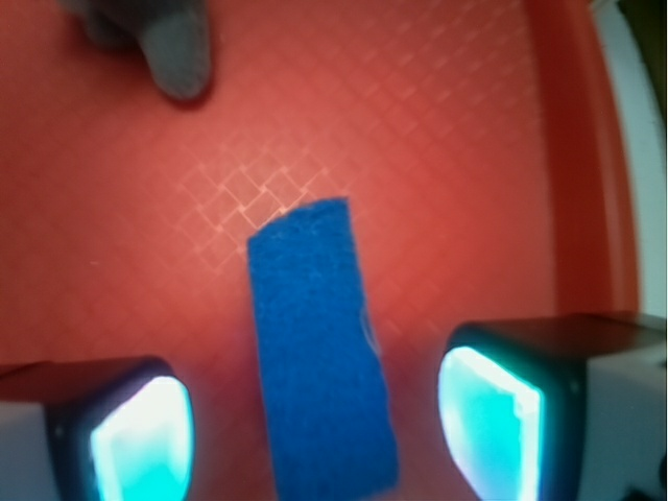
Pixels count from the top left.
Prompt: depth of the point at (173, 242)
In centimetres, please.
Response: 8.7 cm

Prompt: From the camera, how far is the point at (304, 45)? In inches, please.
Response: 3.8 in

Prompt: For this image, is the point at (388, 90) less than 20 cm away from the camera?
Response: Yes

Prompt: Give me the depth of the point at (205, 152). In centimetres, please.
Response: 9.1 cm

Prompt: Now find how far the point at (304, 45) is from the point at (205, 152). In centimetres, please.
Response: 4.2 cm

